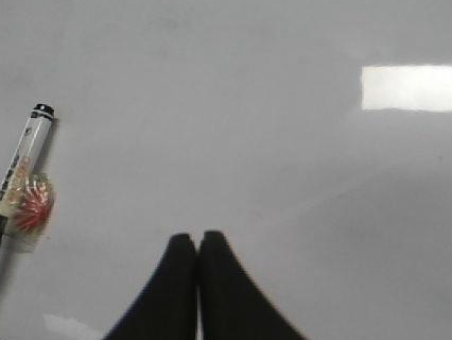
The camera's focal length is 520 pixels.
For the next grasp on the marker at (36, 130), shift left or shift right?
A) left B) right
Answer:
A
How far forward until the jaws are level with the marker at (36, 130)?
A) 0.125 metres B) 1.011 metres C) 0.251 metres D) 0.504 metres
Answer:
C
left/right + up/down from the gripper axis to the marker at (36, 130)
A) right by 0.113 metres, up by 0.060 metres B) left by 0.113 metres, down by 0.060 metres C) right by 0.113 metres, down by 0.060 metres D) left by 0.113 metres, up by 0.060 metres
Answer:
B
